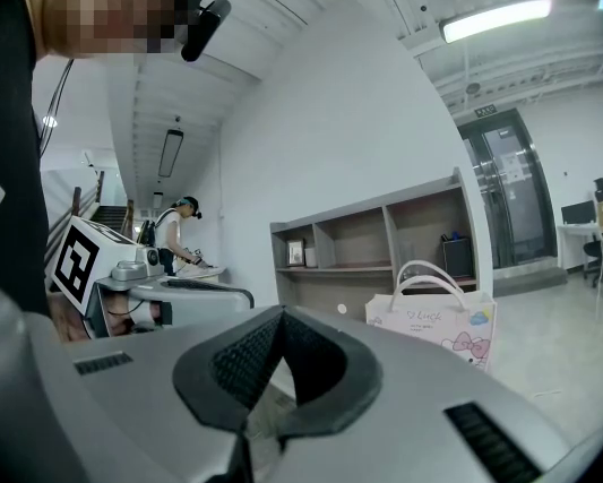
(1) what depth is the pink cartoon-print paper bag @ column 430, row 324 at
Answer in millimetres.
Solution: 373 millimetres
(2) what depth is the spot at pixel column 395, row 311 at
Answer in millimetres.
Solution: 433 millimetres
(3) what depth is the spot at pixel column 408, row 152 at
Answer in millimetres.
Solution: 550 millimetres
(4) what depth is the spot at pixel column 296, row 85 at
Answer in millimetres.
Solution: 889 millimetres
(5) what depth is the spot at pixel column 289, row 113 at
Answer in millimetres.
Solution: 960 millimetres
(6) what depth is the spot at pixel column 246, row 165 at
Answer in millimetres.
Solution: 1344 millimetres
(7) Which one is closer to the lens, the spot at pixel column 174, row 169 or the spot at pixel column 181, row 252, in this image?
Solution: the spot at pixel column 181, row 252
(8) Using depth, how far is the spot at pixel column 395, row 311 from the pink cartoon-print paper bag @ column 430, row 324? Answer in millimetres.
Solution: 100 millimetres
